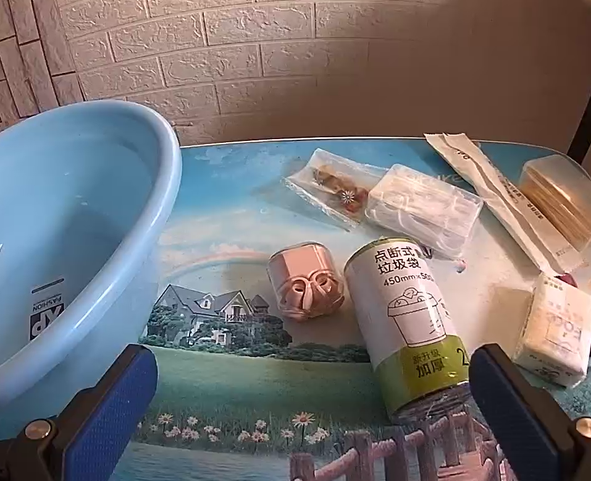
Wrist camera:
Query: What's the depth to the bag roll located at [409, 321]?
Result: about 17.1 cm
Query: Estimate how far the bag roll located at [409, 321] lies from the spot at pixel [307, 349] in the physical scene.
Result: about 6.8 cm
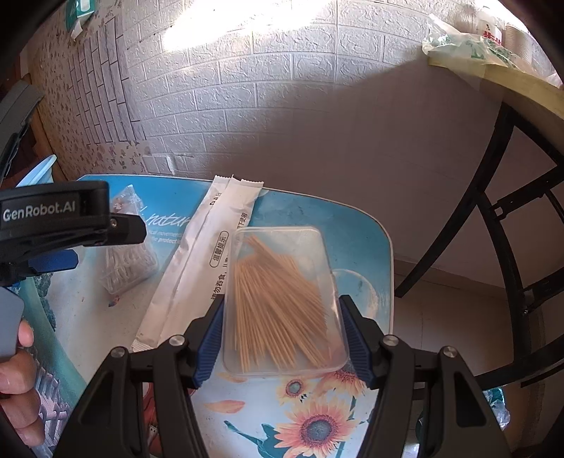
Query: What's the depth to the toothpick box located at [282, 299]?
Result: about 10.6 cm
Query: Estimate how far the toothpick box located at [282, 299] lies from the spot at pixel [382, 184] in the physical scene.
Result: about 53.8 cm
